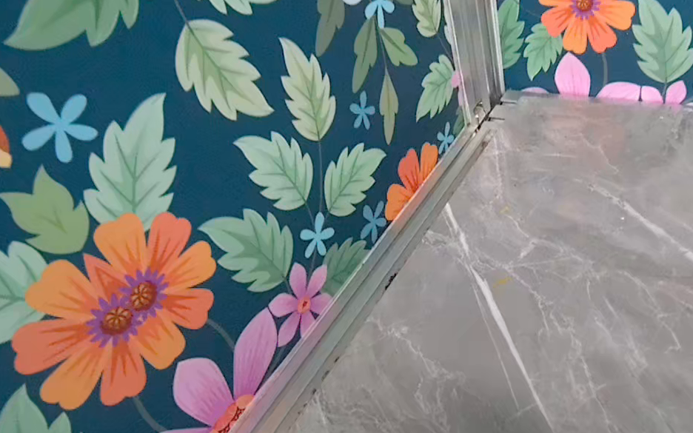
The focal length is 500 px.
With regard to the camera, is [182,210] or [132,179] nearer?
[132,179]

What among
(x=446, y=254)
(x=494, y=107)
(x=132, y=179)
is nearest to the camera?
(x=132, y=179)

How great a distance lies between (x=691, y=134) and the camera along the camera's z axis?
1.151 feet

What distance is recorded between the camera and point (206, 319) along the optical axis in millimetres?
343

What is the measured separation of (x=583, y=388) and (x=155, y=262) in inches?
9.66

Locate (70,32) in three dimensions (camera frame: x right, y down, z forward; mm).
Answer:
(-120, -79, 261)

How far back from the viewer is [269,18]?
0.337m

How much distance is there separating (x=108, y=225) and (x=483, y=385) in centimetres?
21.2

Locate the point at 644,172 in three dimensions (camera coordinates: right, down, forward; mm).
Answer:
(225, -32, 339)

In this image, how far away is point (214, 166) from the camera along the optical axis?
328mm

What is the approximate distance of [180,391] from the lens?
33.7cm

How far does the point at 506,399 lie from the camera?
0.838 feet

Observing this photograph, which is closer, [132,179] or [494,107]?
[132,179]

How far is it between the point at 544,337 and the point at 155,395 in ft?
0.757

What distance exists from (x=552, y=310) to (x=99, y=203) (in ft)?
0.825

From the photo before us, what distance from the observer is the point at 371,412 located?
0.280m

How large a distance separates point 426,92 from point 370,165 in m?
0.100

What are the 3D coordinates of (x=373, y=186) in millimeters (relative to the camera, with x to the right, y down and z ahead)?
(27, -25, 444)

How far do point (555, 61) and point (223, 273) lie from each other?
359 mm

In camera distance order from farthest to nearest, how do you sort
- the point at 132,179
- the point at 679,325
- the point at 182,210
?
1. the point at 182,210
2. the point at 132,179
3. the point at 679,325

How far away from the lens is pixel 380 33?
418 millimetres

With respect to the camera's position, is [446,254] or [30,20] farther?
[446,254]

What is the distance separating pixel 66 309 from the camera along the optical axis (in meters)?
0.283
